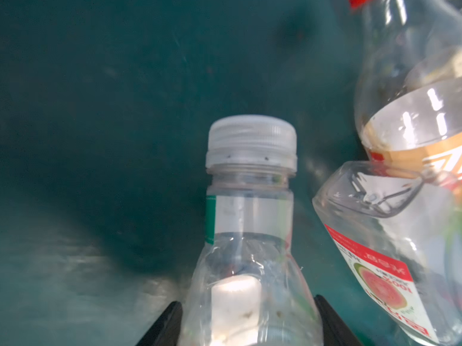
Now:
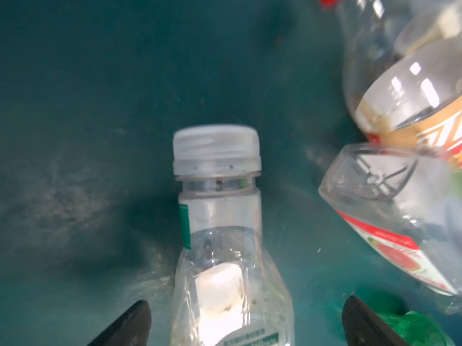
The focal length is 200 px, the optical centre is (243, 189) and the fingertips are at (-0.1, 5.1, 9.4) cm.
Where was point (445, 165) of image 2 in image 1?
[449, 195]
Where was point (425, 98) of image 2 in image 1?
[437, 124]
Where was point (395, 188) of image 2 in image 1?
[397, 207]
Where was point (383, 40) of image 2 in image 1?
[401, 62]
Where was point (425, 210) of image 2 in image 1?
[424, 239]
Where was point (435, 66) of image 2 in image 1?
[451, 96]
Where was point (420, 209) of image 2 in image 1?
[419, 236]
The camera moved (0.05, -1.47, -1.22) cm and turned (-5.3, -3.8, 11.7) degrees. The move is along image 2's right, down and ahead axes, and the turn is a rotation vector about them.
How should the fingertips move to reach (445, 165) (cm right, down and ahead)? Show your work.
Match in image 1: (449, 195)
Lens distortion: small, but non-square pixels can throw off triangulation
Estimated depth: about 9.7 cm
Right of the camera = (x - centre x) * depth / focal length = (445 - 243) * 9.7 / 200 = 9.8 cm
Down from the camera = (y - centre y) * depth / focal length = (165 - 189) * 9.7 / 200 = -1.2 cm
From the fingertips = (right, down, depth) - fingertips = (9.8, -1.2, 9.7) - (-0.1, 5.1, 9.4) = (9.9, -6.3, 0.3) cm
Would closing now pinch that exact spot? no
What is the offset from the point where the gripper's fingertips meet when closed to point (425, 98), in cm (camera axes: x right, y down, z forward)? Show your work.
Match in image 1: (437, 124)
Lens distortion: small
Corrected for the turn = (437, 124) rotated by (5.3, 3.8, -11.7) degrees = (453, 53)
Shift in y = 53 - 98 = -45 px
Pixels from centre = 53 - 189 = -136 px
Depth = (focal length * move down - pixels from centre * move ahead) / shift = (200 * (-1.47) - (-136) * (-1.22)) / (-45) = (-294 - 165.92) / (-45) = -459.92 / (-45) = 10.2 cm
Right of the camera: about 9.3 cm
Down from the camera: about -4.4 cm
From the fingertips = (right, down, depth) - fingertips = (9.3, -4.4, 10.2) - (-0.1, 5.1, 9.4) = (9.4, -9.5, 0.8) cm
Would closing now pinch that exact spot? no
